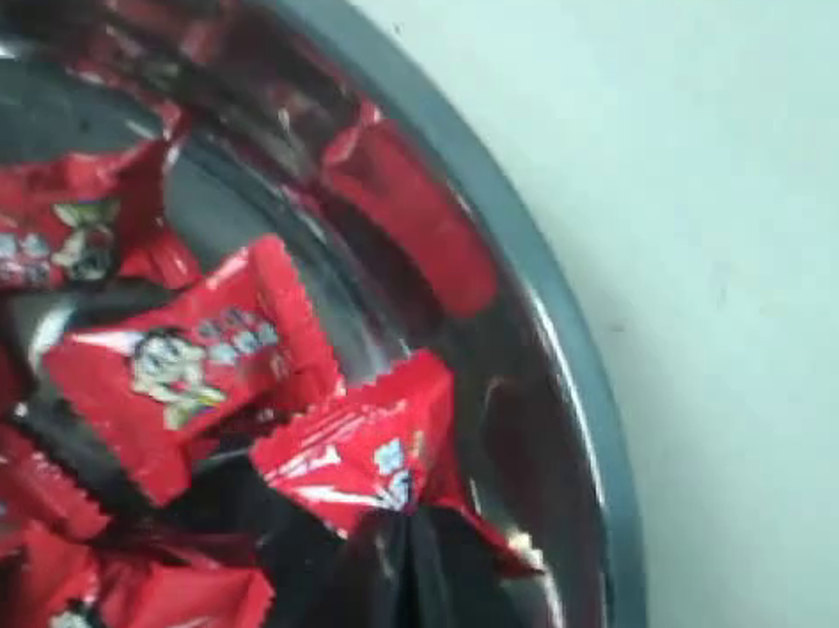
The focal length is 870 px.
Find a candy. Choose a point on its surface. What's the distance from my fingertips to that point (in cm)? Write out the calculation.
Where the fingertips would meet: at (412, 568), depth ≈ 12.0 cm
Candy: at (153, 378), depth ≈ 14.5 cm
Ahead = object depth - fingertip depth = 14.5 - 12.0 = 2.5 cm
Right of the fingertips ≈ -4.3 cm
Down from the fingertips ≈ -2.5 cm
Distance = √(ahead² + right² + down²) = √(2.5² + (-4.3)² + (-2.5)²) = 5.6 cm
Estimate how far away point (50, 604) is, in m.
0.141
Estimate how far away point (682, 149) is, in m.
0.183
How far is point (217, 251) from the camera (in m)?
0.157
